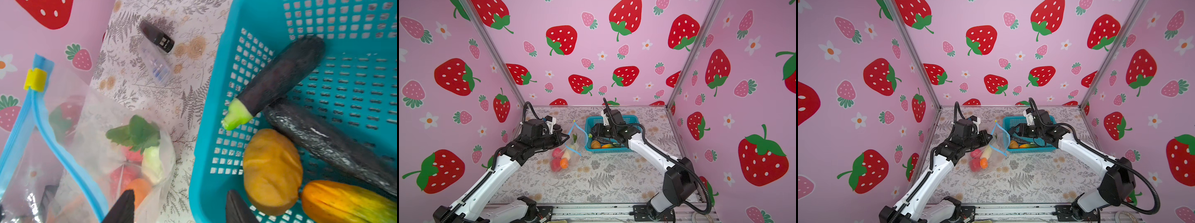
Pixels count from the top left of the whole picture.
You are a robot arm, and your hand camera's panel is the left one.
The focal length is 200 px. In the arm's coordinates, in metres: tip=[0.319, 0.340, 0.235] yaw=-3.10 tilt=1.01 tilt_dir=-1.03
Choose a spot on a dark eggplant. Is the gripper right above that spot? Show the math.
Dark eggplant: at (279, 76)
Where the gripper would land: (264, 184)
Offset right in the picture ≈ 0.033 m
Offset up in the picture ≈ 0.107 m
Picture right, in the arm's axes = (cos(yaw), sin(yaw)) = (cos(-3.10), sin(-3.10)) = (-0.999, -0.042)
Picture up, in the arm's axes = (-sin(yaw), cos(yaw)) = (0.042, -0.999)
Move = offset right × picture right + offset up × picture up = 0.033 × (-0.999, -0.042) + 0.107 × (0.042, -0.999) = (-0.028, -0.108) m
New position = tip + move = (0.319, 0.340) + (-0.028, -0.108) = (0.291, 0.232) m
Length of the move = √((-0.028)² + (-0.108)²) = 0.112 m
Lined up (within 0.02 m)? 0.112 ≥ 0.02, so no
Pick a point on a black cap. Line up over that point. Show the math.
Black cap: at (157, 35)
Where the gripper would land: (264, 184)
Offset right in the picture ≈ -0.177 m
Offset up in the picture ≈ 0.255 m
Picture right, in the arm's axes = (cos(yaw), sin(yaw)) = (cos(-3.10), sin(-3.10)) = (-0.999, -0.042)
Picture up, in the arm's axes = (-sin(yaw), cos(yaw)) = (0.042, -0.999)
Move = offset right × picture right + offset up × picture up = -0.177 × (-0.999, -0.042) + 0.255 × (0.042, -0.999) = (0.188, -0.247) m
New position = tip + move = (0.319, 0.340) + (0.188, -0.247) = (0.507, 0.093) m
Length of the move = √(0.188² + (-0.247)²) = 0.310 m
Lined up before the move (within 0.02 m)? 0.310 ≥ 0.02, so no
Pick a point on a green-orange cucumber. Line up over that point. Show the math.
Green-orange cucumber: at (377, 220)
Where the gripper would land: (264, 184)
Offset right in the picture ≈ 0.083 m
Offset up in the picture ≈ -0.025 m
Picture right, in the arm's axes = (cos(yaw), sin(yaw)) = (cos(-3.10), sin(-3.10)) = (-0.999, -0.042)
Picture up, in the arm's axes = (-sin(yaw), cos(yaw)) = (0.042, -0.999)
Move = offset right × picture right + offset up × picture up = 0.083 × (-0.999, -0.042) + (-0.025) × (0.042, -0.999) = (-0.084, 0.021) m
New position = tip + move = (0.319, 0.340) + (-0.084, 0.021) = (0.235, 0.361) m
Length of the move = √((-0.084)² + 0.021²) = 0.087 m
Lined up before the move (within 0.02 m)? 0.087 ≥ 0.02, so no
